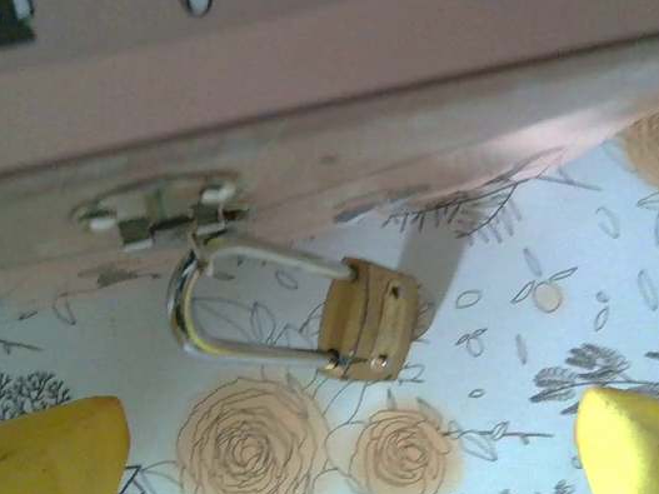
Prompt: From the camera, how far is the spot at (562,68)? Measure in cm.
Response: about 6.8 centimeters

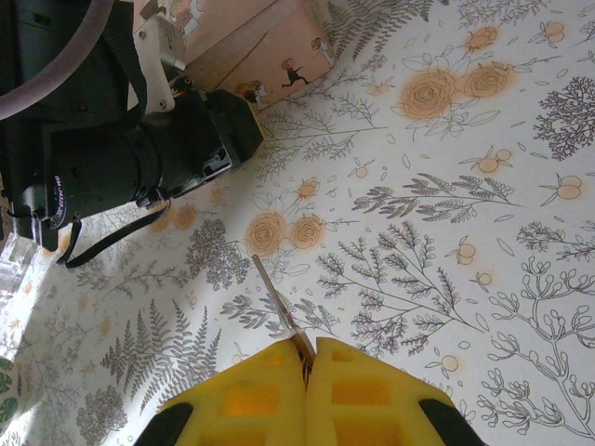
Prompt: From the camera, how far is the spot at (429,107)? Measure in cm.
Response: about 27.5 centimeters

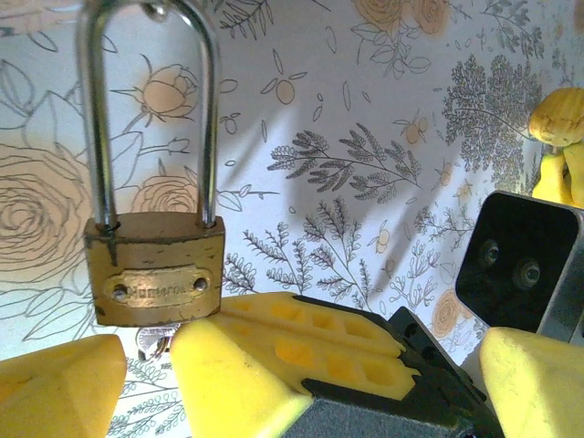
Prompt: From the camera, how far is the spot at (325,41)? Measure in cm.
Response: about 15.1 centimeters

